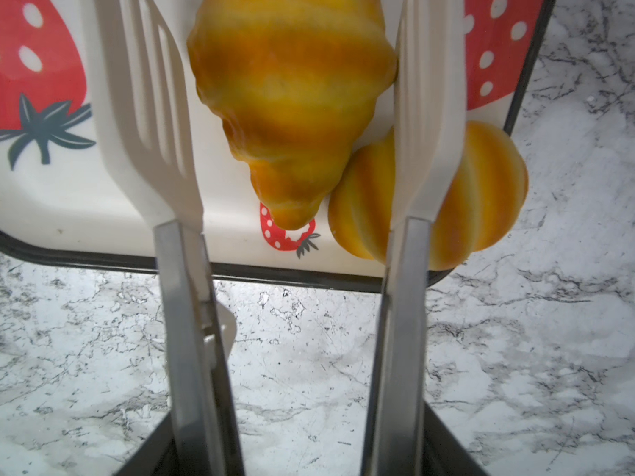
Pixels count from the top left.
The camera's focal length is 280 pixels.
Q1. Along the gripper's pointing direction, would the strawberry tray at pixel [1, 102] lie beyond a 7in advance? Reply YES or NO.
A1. NO

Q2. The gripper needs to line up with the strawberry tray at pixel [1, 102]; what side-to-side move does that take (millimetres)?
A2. 134mm to the left

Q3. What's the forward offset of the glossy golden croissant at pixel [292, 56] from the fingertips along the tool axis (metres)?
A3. 0.045m

